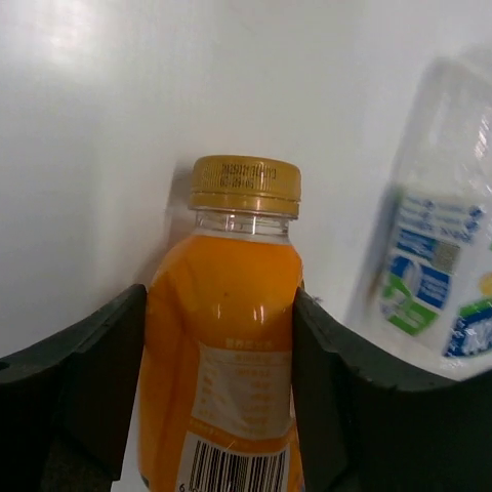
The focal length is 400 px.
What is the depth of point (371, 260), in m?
0.22
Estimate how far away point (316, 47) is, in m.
0.17
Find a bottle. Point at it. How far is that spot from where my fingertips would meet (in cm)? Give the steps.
Where the fingertips would meet: at (215, 294), depth ≈ 14.9 cm
Bottle: at (214, 386), depth ≈ 11.9 cm
Ahead = object depth - fingertip depth = 11.9 - 14.9 = -3.0 cm
Right of the fingertips ≈ 0.1 cm
Down from the fingertips ≈ 2.4 cm
Total distance = sqrt(ahead^2 + right^2 + down^2) = sqrt((-3.0)^2 + 0.1^2 + 2.4^2) = 3.8 cm
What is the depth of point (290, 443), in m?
0.13
